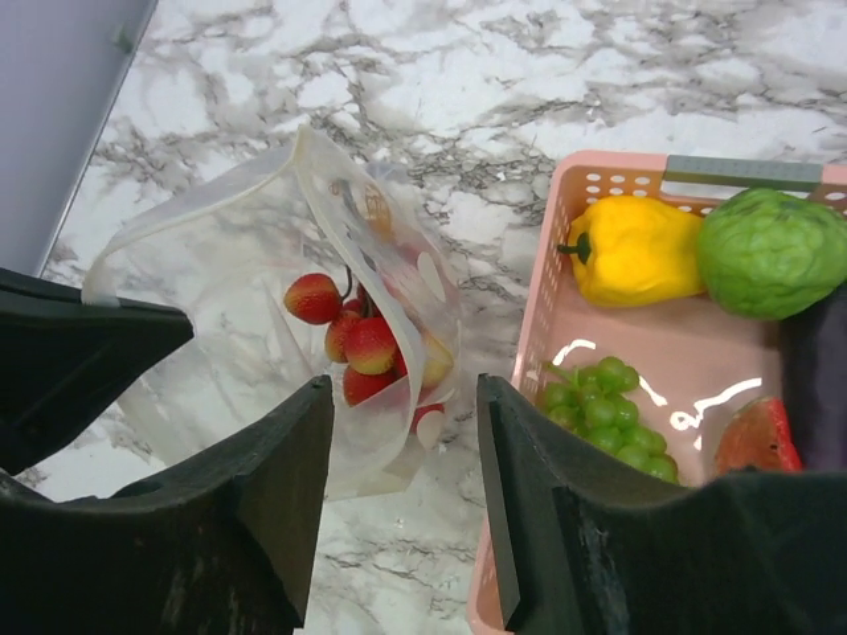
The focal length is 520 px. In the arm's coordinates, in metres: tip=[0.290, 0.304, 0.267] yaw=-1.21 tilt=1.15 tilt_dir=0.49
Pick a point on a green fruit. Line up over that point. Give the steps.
Green fruit: at (772, 248)
Where the gripper would land: (520, 433)
Error right in the image: about 0.148 m
Error up in the image: about 0.082 m
Image right, in the arm's axes = (cos(yaw), sin(yaw)) = (cos(-1.21), sin(-1.21)) = (0.353, -0.936)
Image up, in the arm's axes = (-sin(yaw), cos(yaw)) = (0.936, 0.353)
Move = error right * image right + error up * image up = 0.148 * (0.353, -0.936) + 0.082 * (0.936, 0.353) = (0.129, -0.110) m
Goal = tip + move = (0.290, 0.304) + (0.129, -0.110) = (0.419, 0.194) m
Length of the move = sqrt(0.129^2 + (-0.110)^2) = 0.170 m
Lined up to begin with (within 0.02 m)? 0.170 >= 0.02, so no
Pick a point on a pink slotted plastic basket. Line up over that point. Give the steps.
Pink slotted plastic basket: at (702, 334)
Where the gripper would land: (520, 433)
Error right in the image: about 0.129 m
Error up in the image: about 0.062 m
Image right, in the arm's axes = (cos(yaw), sin(yaw)) = (cos(-1.21), sin(-1.21)) = (0.353, -0.936)
Image up, in the arm's axes = (-sin(yaw), cos(yaw)) = (0.936, 0.353)
Move = error right * image right + error up * image up = 0.129 * (0.353, -0.936) + 0.062 * (0.936, 0.353) = (0.104, -0.099) m
Goal = tip + move = (0.290, 0.304) + (0.104, -0.099) = (0.394, 0.205) m
Length of the move = sqrt(0.104^2 + (-0.099)^2) = 0.144 m
Lined up to begin with (within 0.02 m)? 0.144 >= 0.02, so no
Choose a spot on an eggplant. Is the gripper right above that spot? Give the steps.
Eggplant: at (813, 336)
Where the gripper would land: (520, 433)
Error right in the image: about 0.180 m
Error up in the image: about 0.046 m
Image right, in the arm's axes = (cos(yaw), sin(yaw)) = (cos(-1.21), sin(-1.21)) = (0.353, -0.936)
Image up, in the arm's axes = (-sin(yaw), cos(yaw)) = (0.936, 0.353)
Move = error right * image right + error up * image up = 0.180 * (0.353, -0.936) + 0.046 * (0.936, 0.353) = (0.107, -0.152) m
Goal = tip + move = (0.290, 0.304) + (0.107, -0.152) = (0.397, 0.152) m
Length of the move = sqrt(0.107^2 + (-0.152)^2) = 0.186 m
Lined up (within 0.02 m)? 0.186 >= 0.02, so no
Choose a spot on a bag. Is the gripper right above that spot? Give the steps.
Bag: at (219, 252)
Where the gripper would land: (520, 433)
Error right in the image: about -0.274 m
Error up in the image: about 0.178 m
Image right, in the arm's axes = (cos(yaw), sin(yaw)) = (cos(-1.21), sin(-1.21)) = (0.353, -0.936)
Image up, in the arm's axes = (-sin(yaw), cos(yaw)) = (0.936, 0.353)
Move = error right * image right + error up * image up = -0.274 * (0.353, -0.936) + 0.178 * (0.936, 0.353) = (0.070, 0.319) m
Goal = tip + move = (0.290, 0.304) + (0.070, 0.319) = (0.360, 0.623) m
Length of the move = sqrt(0.070^2 + 0.319^2) = 0.327 m
Lined up (within 0.02 m)? 0.327 >= 0.02, so no
